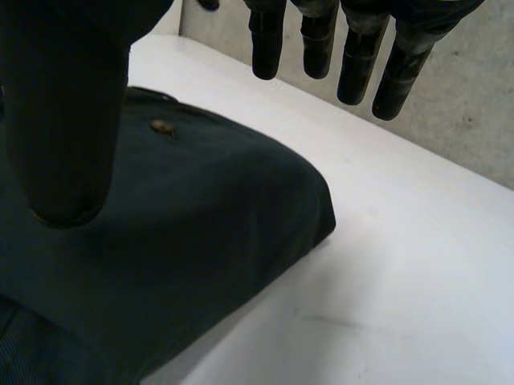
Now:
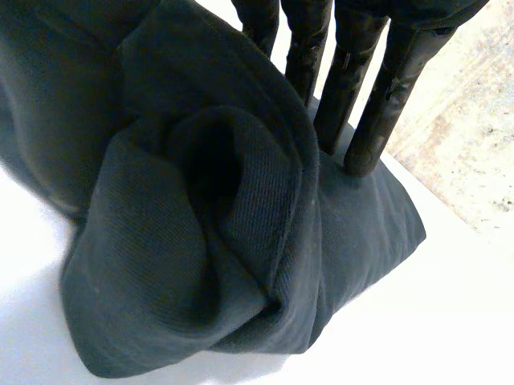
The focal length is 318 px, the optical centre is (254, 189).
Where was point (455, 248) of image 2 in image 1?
[405, 193]
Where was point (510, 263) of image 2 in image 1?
[489, 179]
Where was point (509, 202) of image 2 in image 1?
[470, 119]
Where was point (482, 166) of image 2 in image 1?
[433, 93]
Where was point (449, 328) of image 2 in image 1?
[360, 294]
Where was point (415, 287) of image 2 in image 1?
[326, 264]
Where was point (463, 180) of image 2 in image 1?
[421, 113]
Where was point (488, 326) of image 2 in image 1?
[419, 271]
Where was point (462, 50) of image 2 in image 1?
out of view
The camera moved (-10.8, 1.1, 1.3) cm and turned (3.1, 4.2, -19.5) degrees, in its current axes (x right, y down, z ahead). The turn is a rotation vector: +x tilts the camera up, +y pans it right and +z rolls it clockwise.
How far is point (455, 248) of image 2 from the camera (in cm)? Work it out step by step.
In image 1: (405, 193)
Lens distortion: small
Corrected for the turn = (405, 193) rotated by (-3.1, -4.2, 19.5) degrees = (366, 255)
Parallax in x = 366 − 455 = -89 px
Pixels from centre = 366 − 254 = 112 px
Depth = (focal length × move right − pixels from centre × move ahead) ÷ parallax = (318 × (-10.8) − 112 × 1.3) ÷ (-89) = (-3434.4 − 145.6) ÷ (-89) = -3580 ÷ (-89) = 40.2 cm
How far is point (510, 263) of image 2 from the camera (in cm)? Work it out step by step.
In image 1: (489, 179)
Lens distortion: small
Corrected for the turn = (489, 179) rotated by (-3.1, -4.2, 19.5) degrees = (444, 268)
Parallax in x = 444 − 510 = -66 px
Pixels from centre = 444 − 254 = 190 px
Depth = (focal length × move right − pixels from centre × move ahead) ÷ parallax = (318 × (-10.8) − 190 × 1.3) ÷ (-66) = (-3434.4 − 247) ÷ (-66) = -3681.4 ÷ (-66) = 55.8 cm
